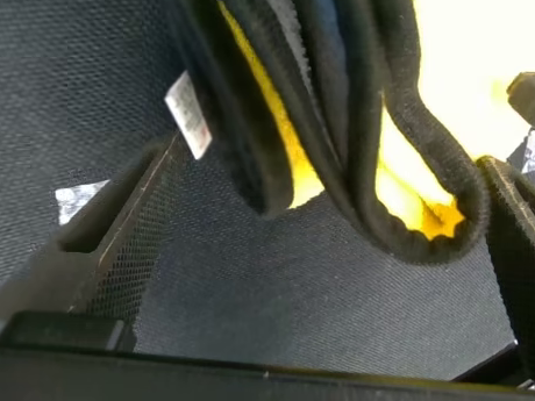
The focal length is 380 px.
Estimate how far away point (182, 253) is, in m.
0.137
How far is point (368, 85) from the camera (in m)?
0.094
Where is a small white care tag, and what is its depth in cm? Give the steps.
Position in the image: (180, 99)
Edge pixels: (175, 83), (202, 156)
Size in the image = √((202 − 175)² + (156 − 83)²) = 78 px
Actual size ≈ 2.5 cm
Depth = focal length × actual size / size in the image = 380 × 2.5 / 78 = 12.2 cm
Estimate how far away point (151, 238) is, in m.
0.099
